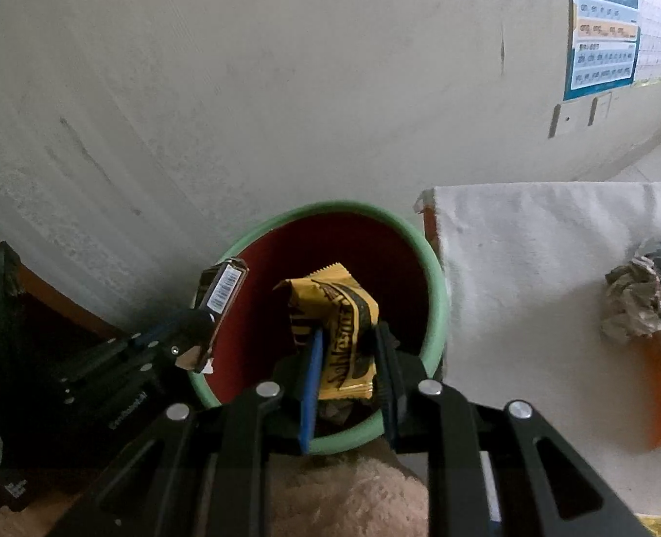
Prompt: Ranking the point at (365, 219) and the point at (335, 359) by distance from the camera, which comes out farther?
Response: the point at (365, 219)

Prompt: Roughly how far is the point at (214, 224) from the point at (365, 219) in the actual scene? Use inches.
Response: ~10.0 in

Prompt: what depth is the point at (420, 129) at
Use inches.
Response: ~15.7 in

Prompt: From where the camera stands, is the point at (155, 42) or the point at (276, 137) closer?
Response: the point at (155, 42)

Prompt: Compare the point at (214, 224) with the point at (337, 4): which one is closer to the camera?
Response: the point at (337, 4)

